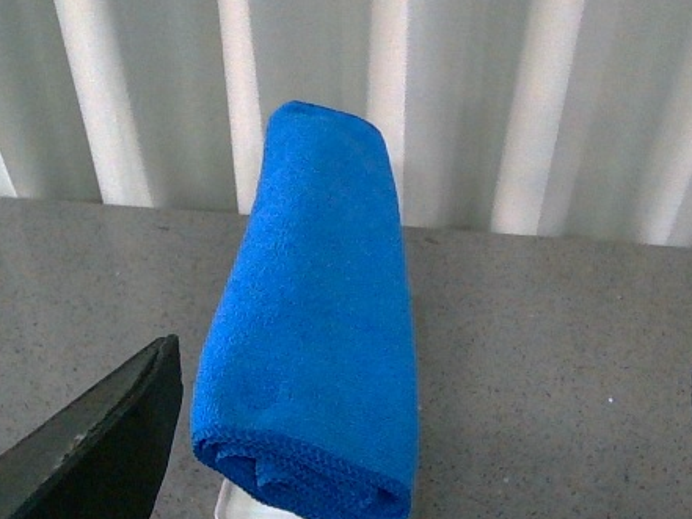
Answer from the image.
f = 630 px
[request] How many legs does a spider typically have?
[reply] Eight legs
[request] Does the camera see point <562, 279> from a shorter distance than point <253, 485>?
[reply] no
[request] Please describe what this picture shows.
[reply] A folded blue cloth rests on a white object on a speckled grey-brown surface, with pale vertical folds behind it and a dark gripper part at the lower left.
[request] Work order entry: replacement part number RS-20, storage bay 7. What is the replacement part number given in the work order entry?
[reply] RS-20
